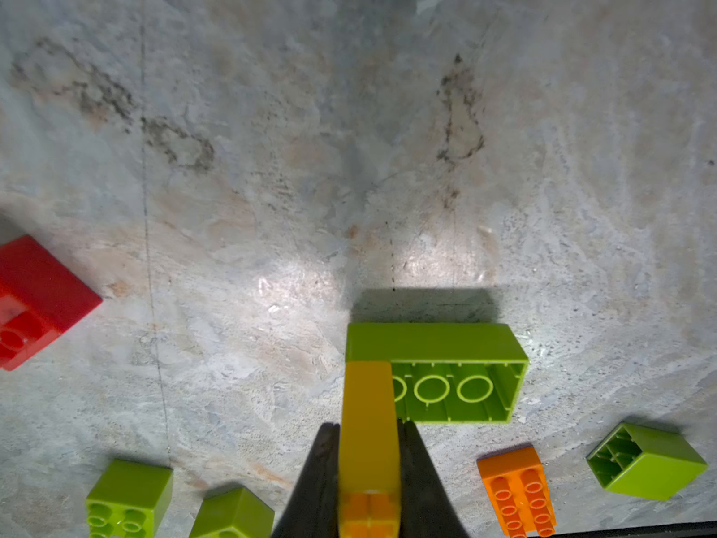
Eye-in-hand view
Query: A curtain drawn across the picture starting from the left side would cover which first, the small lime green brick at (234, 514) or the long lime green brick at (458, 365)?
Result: the small lime green brick
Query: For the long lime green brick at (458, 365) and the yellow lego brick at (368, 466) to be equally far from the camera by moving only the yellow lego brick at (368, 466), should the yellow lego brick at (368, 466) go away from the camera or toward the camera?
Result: away from the camera
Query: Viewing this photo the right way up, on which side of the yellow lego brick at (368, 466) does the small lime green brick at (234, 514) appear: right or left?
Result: left
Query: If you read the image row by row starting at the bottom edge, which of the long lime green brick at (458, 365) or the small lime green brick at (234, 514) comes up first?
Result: the small lime green brick
